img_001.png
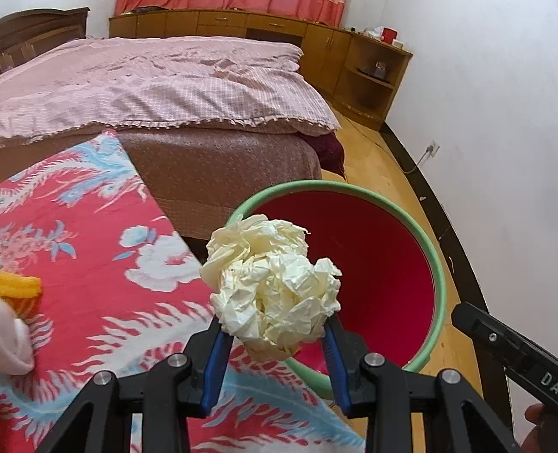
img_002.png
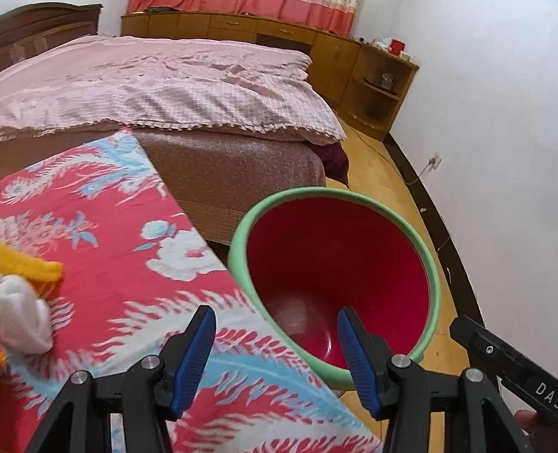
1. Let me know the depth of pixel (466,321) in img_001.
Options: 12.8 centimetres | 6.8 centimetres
12.8 centimetres
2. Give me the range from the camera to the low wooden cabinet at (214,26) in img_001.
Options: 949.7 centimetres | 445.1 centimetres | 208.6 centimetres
208.6 centimetres
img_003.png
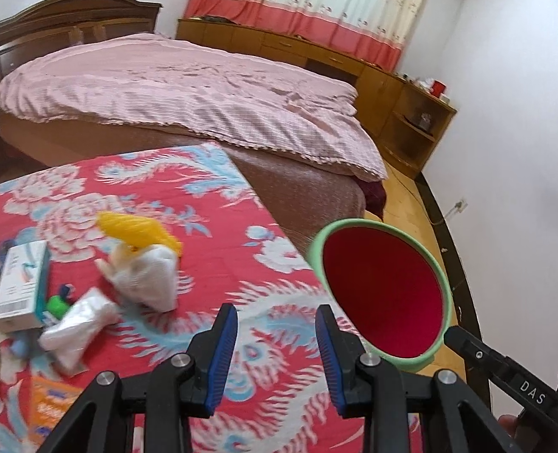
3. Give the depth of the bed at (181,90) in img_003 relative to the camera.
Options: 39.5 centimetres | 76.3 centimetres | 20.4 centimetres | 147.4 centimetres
76.3 centimetres
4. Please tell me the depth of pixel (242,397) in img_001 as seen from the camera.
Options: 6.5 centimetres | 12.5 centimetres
12.5 centimetres
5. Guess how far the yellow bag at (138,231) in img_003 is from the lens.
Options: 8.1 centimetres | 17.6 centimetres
17.6 centimetres
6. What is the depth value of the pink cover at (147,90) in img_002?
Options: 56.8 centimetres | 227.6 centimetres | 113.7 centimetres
56.8 centimetres
